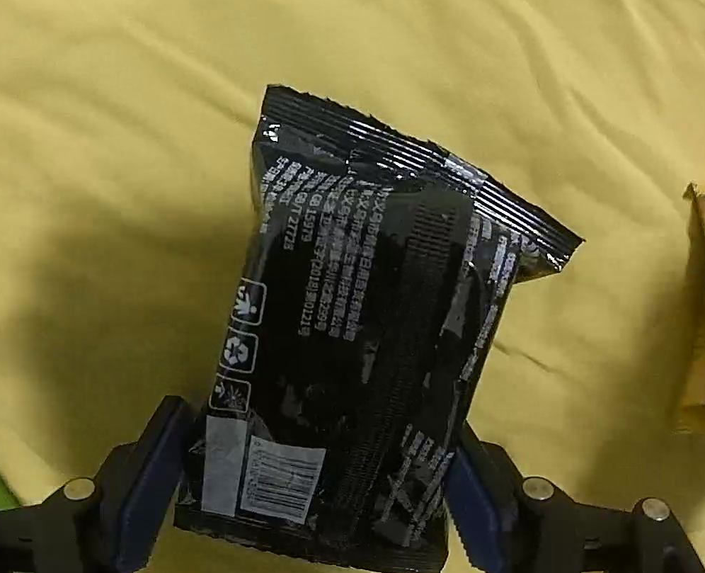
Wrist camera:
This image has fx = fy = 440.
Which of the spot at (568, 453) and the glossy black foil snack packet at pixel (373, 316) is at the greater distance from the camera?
The spot at (568, 453) is the more distant one.
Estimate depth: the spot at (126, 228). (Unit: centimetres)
That's 9.4 centimetres.
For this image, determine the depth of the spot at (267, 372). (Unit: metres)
Maybe 0.082 metres.
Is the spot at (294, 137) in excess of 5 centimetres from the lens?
yes
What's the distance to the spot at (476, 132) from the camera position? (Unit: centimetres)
Looks like 9.3 centimetres.
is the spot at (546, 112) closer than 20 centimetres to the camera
yes
